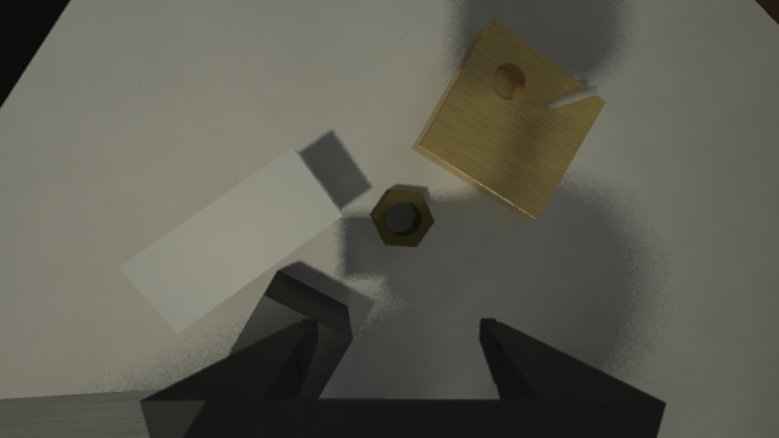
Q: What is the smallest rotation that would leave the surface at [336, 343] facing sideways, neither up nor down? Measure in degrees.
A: About 90 deg.
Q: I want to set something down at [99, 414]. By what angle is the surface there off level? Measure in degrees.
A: About 90 deg.
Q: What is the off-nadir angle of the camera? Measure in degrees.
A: About 11 deg.
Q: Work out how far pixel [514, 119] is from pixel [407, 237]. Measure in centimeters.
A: About 11 cm.
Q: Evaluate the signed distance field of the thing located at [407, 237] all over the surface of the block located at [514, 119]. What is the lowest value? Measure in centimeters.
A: About 3 cm.
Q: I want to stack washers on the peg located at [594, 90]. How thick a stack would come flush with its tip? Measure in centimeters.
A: About 4 cm.
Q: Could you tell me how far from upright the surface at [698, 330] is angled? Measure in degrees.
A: About 90 deg.
